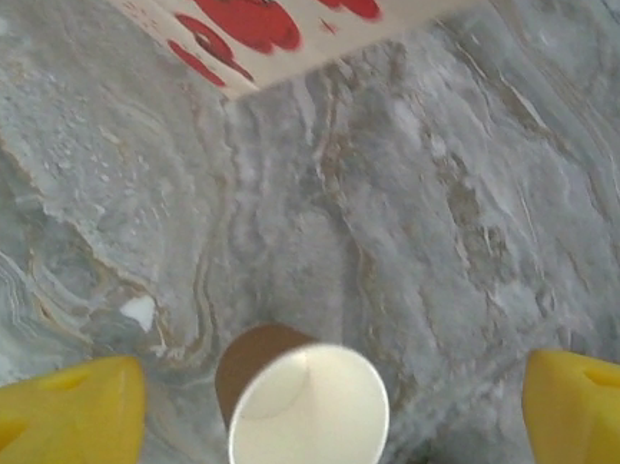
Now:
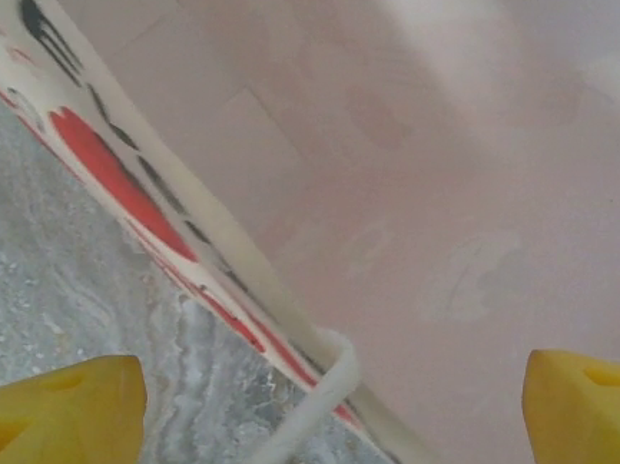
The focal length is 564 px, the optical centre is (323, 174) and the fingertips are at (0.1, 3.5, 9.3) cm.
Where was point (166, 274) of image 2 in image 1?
[204, 78]
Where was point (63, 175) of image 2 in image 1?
out of view
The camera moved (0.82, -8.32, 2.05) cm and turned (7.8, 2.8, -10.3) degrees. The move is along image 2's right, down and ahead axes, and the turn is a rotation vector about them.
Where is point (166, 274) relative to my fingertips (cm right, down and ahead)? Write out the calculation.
Same point in image 1: (204, 78)
Lens distortion: small
With the camera's turn undone = (204, 78) rotated by (-7.8, -2.8, 10.3) degrees = (189, 133)
Disparity in y = 133 − 274 = -141 px
Pixels from centre = 133 − 174 = -41 px
Depth = (focal length × move down − pixels from centre × move ahead) / disparity = (564 × (-8.32) − (-41) × 2.05) / (-141) = (-4692.48 − (-84.05)) / (-141) = -4608.43 / (-141) = 32.7 cm
Right of the camera = (x − centre x) × depth / focal length = (166 − 323) × 32.7 / 564 = -9.1 cm
Down from the camera = (y − centre y) × depth / focal length = (274 − 174) × 32.7 / 564 = 5.8 cm
From the fingertips = (right, down, depth) − fingertips = (-9.1, 5.8, 32.7) − (0.1, 3.5, 9.3) = (-9.2, 2.3, 23.4) cm
Is that point where the fingertips would close? no
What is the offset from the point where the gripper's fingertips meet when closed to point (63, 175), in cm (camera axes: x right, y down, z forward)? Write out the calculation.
Same point in image 1: out of view, so can't triangulate
Depth by eye ≈ 30.6 cm
Right of the camera = (x − centre x) × depth / focal length = (63 − 323) × 30.6 / 564 = -14.1 cm
Down from the camera = (y − centre y) × depth / focal length = (175 − 174) × 30.6 / 564 = 0.1 cm
From the fingertips = (right, down, depth) − fingertips = (-14.1, 0.1, 30.6) − (0.1, 3.5, 9.3) = (-14.2, -3.4, 21.3) cm
Is that point where the fingertips would close? no
